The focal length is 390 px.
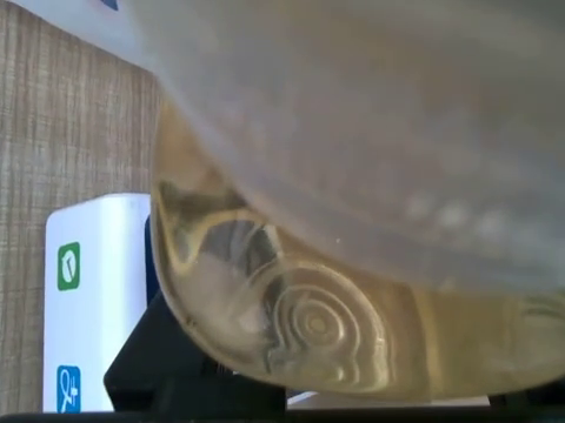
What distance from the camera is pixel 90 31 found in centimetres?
18.5

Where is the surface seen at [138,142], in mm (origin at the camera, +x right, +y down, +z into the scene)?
(-75, -36, 205)

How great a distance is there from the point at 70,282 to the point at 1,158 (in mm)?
58

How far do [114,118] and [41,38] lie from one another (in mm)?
43

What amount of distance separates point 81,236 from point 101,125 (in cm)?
6.6

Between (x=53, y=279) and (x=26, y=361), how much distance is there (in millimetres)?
33

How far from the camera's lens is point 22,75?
169 mm

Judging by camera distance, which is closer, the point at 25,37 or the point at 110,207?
the point at 110,207

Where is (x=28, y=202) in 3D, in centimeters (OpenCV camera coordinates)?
(-10.4, -0.4, 16.4)

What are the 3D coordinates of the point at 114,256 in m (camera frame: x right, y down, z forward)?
(-0.059, 0.016, 0.140)

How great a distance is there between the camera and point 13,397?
152 mm

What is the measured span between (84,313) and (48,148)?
0.077 metres

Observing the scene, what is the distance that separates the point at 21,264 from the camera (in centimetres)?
16.0

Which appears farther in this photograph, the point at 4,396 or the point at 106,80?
the point at 106,80

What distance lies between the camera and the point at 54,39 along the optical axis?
181 millimetres

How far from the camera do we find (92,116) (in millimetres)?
189

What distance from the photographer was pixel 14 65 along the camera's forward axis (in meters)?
0.168

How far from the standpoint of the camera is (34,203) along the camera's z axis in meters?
0.166

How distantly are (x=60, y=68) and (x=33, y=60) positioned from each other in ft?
0.035

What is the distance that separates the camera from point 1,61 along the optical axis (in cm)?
16.4

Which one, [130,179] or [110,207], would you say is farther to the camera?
[130,179]
